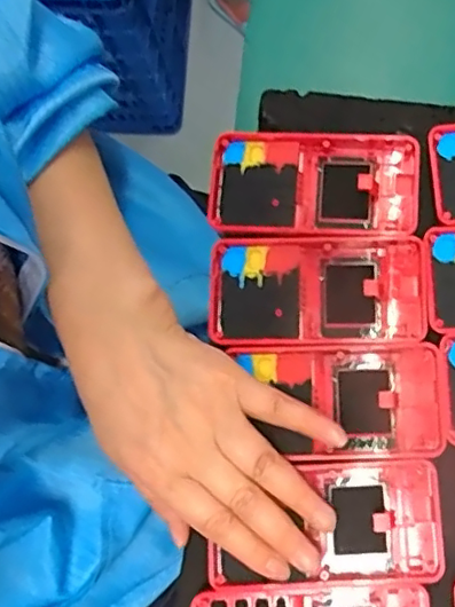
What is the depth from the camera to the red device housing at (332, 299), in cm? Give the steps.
Opposite edges: (210, 292), (424, 292)
Real size parallel to the image plane: about 12.2 cm
Size in the image = 424 - 210 = 214 px
Focal length: about 640 px
Depth = focal length * real size / size in the image = 640 * 12.2 / 214 = 36.5 cm
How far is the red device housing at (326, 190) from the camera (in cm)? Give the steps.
Opposite edges: (211, 183), (418, 184)
Real size parallel to the image plane: about 12.4 cm
Size in the image = sqrt((418 - 211)^2 + (184 - 183)^2) = 207 px
Depth = focal length * real size / size in the image = 640 * 12.4 / 207 = 38.3 cm
